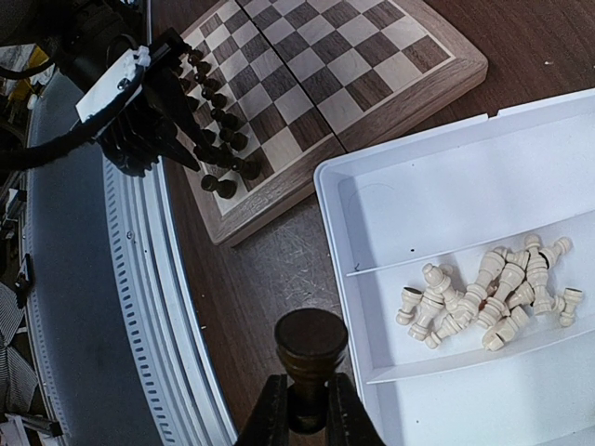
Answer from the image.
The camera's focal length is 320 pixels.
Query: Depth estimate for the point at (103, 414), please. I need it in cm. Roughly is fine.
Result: 36 centimeters
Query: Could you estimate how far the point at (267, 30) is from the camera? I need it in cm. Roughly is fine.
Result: 29 centimeters
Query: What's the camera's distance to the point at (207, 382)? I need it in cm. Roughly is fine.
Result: 29 centimeters
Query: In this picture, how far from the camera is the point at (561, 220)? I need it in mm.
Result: 183 millimeters
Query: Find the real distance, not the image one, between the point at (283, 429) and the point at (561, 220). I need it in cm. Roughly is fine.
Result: 24 centimeters
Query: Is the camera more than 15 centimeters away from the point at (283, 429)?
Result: no
